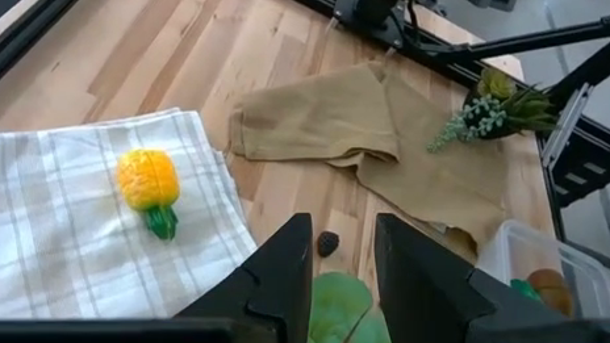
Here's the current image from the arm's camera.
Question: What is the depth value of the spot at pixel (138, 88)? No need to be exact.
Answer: 47 centimeters from the camera.

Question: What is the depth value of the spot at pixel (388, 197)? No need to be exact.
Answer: 54 centimeters from the camera.

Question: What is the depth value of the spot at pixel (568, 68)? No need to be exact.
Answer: 302 centimeters from the camera.

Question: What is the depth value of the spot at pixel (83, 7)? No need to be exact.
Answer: 50 centimeters from the camera.

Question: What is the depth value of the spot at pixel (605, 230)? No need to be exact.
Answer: 220 centimeters from the camera.

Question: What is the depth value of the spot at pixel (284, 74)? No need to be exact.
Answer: 58 centimeters from the camera.

